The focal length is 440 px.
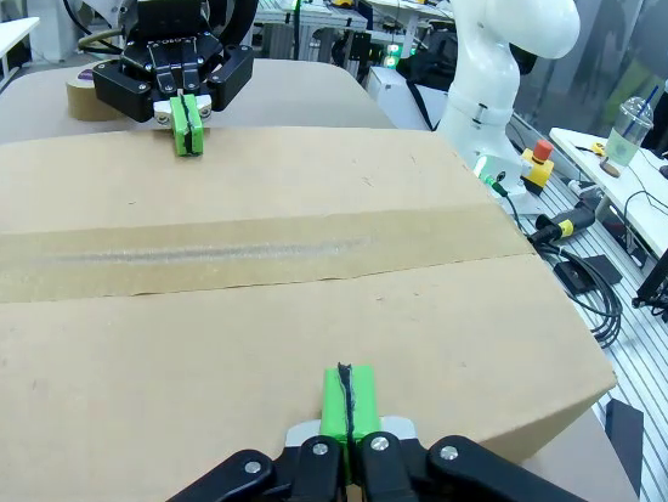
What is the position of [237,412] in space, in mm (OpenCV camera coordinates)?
(-36, 60, 153)

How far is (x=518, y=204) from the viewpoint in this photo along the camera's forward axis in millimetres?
762

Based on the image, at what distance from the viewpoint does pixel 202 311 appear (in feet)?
0.606

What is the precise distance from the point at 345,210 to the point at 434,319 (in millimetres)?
85

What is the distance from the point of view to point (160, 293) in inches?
7.36

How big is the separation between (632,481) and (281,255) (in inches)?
19.43

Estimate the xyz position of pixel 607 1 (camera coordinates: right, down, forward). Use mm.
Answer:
(1936, -1766, 2309)

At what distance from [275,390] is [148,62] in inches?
9.90

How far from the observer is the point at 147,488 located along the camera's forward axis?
124 mm

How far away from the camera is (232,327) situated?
182 millimetres

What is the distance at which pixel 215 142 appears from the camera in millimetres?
286

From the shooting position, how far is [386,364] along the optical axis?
18.1 centimetres

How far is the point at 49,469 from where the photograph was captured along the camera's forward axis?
11.8 centimetres

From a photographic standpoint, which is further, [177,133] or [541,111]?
[541,111]

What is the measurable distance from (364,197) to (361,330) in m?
0.101

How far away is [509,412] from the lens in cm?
16.9

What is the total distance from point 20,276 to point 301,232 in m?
0.149

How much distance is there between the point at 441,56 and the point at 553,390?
2047mm

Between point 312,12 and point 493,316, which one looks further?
point 312,12

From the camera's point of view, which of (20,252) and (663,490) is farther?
(663,490)

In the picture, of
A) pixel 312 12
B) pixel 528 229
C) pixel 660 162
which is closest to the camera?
pixel 528 229

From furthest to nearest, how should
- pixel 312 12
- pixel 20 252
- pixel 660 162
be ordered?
pixel 312 12 > pixel 660 162 > pixel 20 252

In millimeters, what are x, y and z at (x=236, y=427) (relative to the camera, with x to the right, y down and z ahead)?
(-35, 64, 148)
